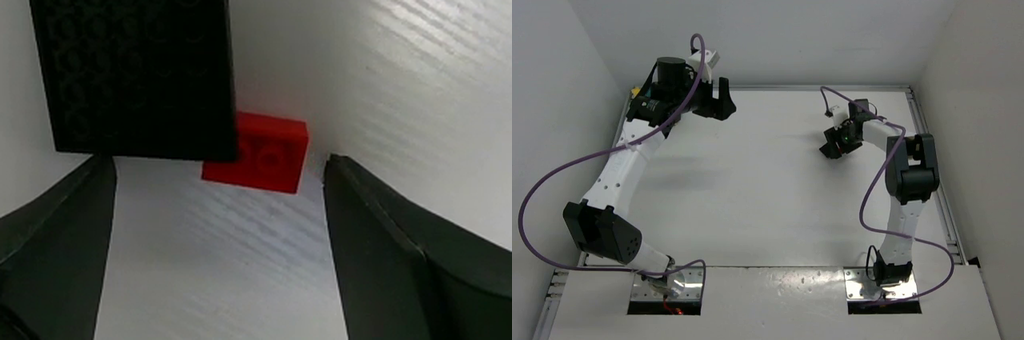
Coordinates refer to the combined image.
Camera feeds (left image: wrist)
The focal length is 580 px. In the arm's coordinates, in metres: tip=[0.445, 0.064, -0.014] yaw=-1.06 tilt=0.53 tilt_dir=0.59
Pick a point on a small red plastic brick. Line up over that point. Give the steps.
Small red plastic brick: at (256, 152)
Going straight down, the gripper lands at: (218, 169)
Error right in the image ~ 0.010 m
Error up in the image ~ 0.007 m
Image right, in the arm's axes = (cos(yaw), sin(yaw)) = (cos(-1.06), sin(-1.06)) = (0.489, -0.872)
Image up, in the arm's axes = (-sin(yaw), cos(yaw)) = (0.872, 0.489)
Move = error right * image right + error up * image up = 0.010 * (0.489, -0.872) + 0.007 * (0.872, 0.489) = (0.011, -0.005) m
Target = tip + move = (0.445, 0.064) + (0.011, -0.005) = (0.456, 0.059) m
Length of the move = sqrt(0.011**2 + (-0.005)**2) = 0.012 m
Lined up to begin with (within 0.02 m)? 0.012 < 0.02, so yes
